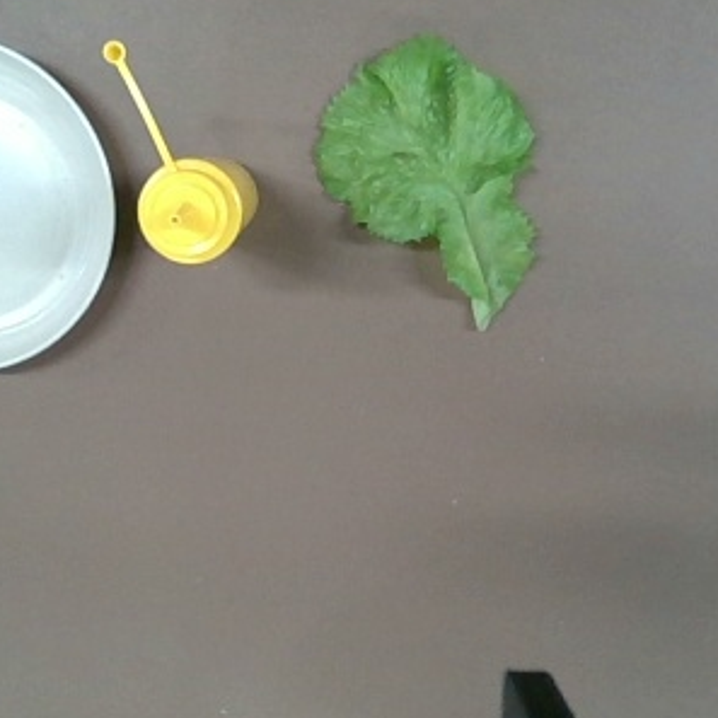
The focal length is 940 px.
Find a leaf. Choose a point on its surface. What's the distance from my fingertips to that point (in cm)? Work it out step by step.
Where the fingertips would meet: at (237, 692), depth ≈ 16.4 cm
Leaf: at (424, 136), depth ≈ 53.8 cm
Forward = object depth − fingertip depth = 53.8 − 16.4 = 37.4 cm
Right of the fingertips ≈ 8.3 cm
Down from the fingertips ≈ -18.4 cm
Distance = √(forward² + right² + down²) = √(37.4² + 8.3² + (-18.4)²) = 42.5 cm
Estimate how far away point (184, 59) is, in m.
0.548
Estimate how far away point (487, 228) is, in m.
0.549
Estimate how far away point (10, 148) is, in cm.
55.5
